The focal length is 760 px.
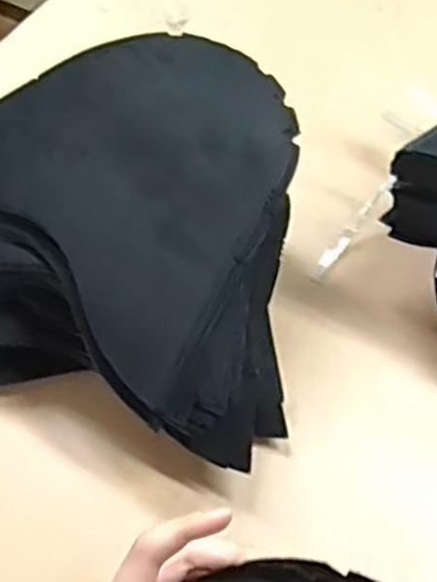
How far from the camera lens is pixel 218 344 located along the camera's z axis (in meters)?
0.50

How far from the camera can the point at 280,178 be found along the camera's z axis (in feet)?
1.75

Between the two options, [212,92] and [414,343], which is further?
[414,343]

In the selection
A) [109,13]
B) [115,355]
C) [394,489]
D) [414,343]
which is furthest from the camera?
[109,13]

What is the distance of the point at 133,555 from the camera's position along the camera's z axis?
0.34 m

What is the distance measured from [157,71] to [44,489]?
30.5cm

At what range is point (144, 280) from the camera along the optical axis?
0.50 meters

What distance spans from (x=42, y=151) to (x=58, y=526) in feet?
0.85

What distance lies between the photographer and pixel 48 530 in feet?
1.66

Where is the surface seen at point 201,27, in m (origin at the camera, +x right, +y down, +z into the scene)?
(-0.019, -0.282, 0.812)

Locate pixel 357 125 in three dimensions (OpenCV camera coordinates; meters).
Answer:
(0.133, -0.159, 0.740)

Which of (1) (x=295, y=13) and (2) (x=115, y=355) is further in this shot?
(1) (x=295, y=13)

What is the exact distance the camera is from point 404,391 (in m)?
0.57

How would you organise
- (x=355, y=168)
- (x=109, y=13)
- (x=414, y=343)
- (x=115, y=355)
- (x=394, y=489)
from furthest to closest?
(x=109, y=13), (x=355, y=168), (x=414, y=343), (x=394, y=489), (x=115, y=355)

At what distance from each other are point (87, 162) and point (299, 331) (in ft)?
0.68

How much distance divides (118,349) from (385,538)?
21.9 centimetres

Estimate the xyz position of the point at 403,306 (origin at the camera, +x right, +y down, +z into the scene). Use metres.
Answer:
(0.147, 0.012, 0.615)

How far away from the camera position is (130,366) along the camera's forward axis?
485 millimetres

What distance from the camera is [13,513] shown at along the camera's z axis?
0.51 m

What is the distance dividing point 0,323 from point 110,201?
12.1 cm

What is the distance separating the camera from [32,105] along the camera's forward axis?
54.0 centimetres

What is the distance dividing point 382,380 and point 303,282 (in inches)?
3.93
